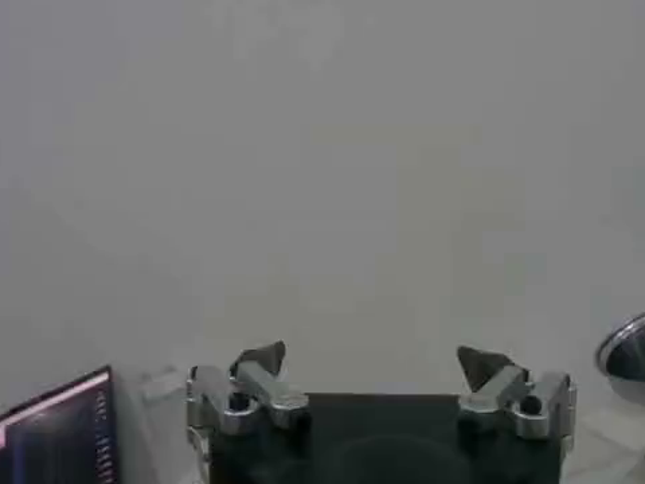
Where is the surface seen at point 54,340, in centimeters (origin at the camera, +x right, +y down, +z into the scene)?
(-48.5, 17.9, 83.2)

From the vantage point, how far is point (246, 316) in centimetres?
74.1

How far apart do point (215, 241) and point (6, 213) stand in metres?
0.399

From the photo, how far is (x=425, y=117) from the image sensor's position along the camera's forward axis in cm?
66.9

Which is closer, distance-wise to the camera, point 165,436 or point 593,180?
point 593,180

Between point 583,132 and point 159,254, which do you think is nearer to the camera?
point 583,132

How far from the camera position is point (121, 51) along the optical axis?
753 mm

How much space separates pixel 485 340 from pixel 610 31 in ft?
1.660

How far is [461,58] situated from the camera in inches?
25.88

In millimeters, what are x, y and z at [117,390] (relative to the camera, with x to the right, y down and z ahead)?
(-363, 265, 810)

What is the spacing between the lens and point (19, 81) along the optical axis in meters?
0.797

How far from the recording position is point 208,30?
720mm

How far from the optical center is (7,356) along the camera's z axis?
86.1cm

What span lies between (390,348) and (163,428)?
401 mm

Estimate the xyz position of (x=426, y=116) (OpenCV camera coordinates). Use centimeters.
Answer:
(16.0, -19.2, 66.8)

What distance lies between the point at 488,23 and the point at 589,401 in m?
0.588

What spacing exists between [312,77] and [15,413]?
790mm

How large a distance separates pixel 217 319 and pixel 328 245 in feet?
0.751

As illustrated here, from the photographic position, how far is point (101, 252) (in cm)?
79.6

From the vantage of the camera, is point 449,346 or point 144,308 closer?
point 449,346

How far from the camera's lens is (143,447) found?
805mm
